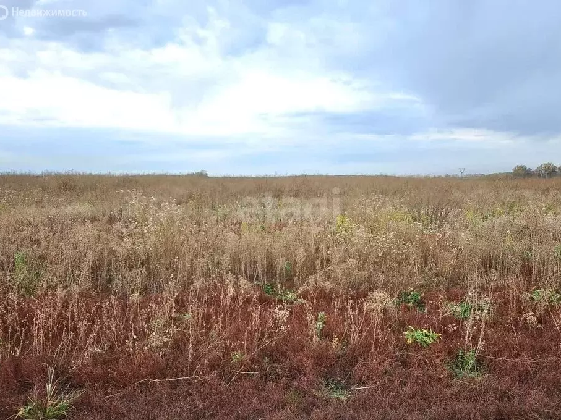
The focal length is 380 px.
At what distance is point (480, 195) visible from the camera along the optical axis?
14.4 m

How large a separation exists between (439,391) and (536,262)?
336cm

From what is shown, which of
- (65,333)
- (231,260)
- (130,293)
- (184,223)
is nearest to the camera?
(65,333)

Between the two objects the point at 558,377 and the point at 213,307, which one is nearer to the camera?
the point at 558,377

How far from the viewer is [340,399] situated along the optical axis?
9.37 feet

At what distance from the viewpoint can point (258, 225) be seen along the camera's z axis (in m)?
7.94

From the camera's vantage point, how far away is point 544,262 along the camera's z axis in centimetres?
533

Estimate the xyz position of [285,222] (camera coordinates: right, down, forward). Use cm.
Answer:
(12, 29, 914)

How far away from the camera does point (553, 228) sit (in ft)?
23.8

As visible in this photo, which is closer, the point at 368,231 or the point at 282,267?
the point at 282,267

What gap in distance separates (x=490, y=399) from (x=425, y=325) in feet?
3.49

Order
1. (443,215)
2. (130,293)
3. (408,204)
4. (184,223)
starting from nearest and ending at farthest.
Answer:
(130,293) → (184,223) → (443,215) → (408,204)

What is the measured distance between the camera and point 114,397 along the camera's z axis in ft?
9.55

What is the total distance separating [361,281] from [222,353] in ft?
7.55

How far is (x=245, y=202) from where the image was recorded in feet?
43.2

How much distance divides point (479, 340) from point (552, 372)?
23.6 inches

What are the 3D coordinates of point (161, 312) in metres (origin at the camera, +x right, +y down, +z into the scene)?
(-1.22, 1.06, 3.92)

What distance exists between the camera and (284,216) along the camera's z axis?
9.82 metres

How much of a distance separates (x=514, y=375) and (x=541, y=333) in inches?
34.9

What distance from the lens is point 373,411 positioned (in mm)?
2723

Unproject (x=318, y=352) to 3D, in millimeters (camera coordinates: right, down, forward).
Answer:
(337, 1273, 3366)

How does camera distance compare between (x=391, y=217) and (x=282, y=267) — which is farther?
(x=391, y=217)

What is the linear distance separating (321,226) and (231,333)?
4.22 metres
